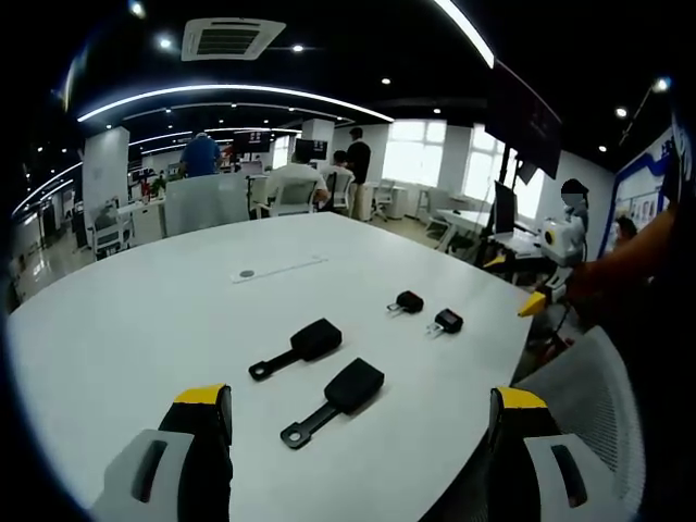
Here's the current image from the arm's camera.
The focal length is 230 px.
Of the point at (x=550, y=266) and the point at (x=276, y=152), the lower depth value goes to the point at (x=550, y=266).
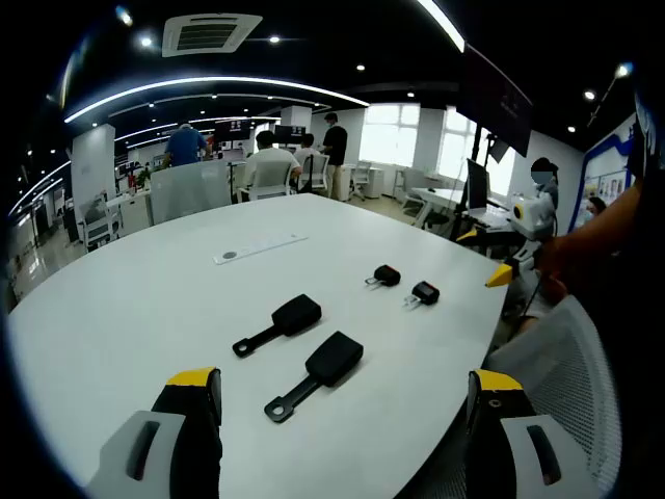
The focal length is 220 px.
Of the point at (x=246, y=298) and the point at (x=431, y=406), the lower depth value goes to the point at (x=431, y=406).
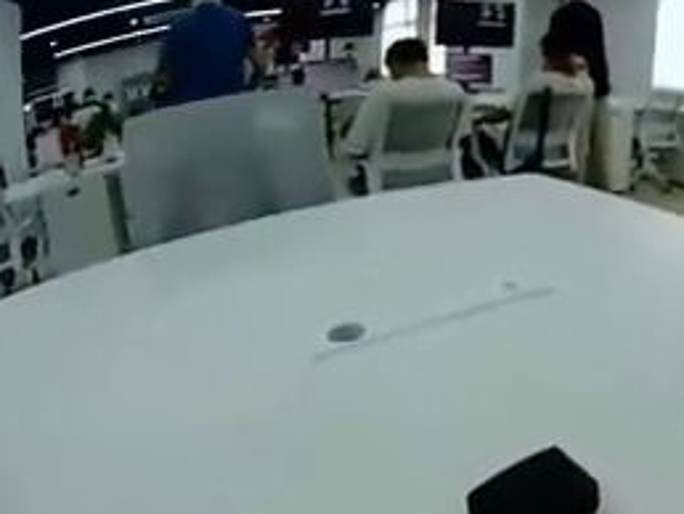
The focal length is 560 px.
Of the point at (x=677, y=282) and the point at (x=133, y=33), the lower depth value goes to the point at (x=677, y=282).
